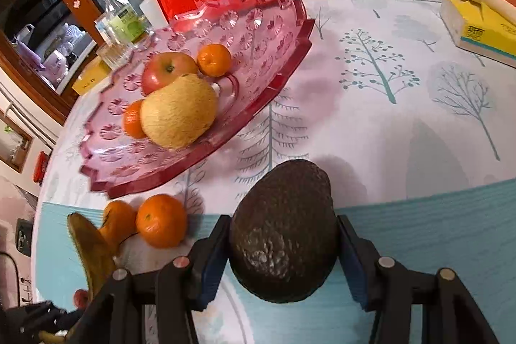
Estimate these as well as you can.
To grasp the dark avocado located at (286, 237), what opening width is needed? Approx. 2.1 in.
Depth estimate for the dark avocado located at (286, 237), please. Approx. 3.3 in.
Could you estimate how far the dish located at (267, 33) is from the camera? Approx. 8.2 in.
